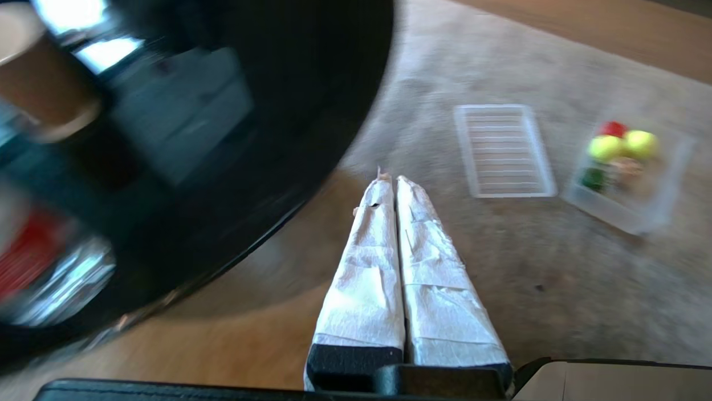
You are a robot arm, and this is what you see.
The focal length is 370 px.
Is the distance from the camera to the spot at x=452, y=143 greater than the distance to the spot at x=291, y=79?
yep
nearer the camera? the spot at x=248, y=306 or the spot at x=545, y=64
spot at x=248, y=306
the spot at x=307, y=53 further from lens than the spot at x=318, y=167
yep
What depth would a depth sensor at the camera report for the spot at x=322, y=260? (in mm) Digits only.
795
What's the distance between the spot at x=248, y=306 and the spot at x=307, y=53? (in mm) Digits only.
517
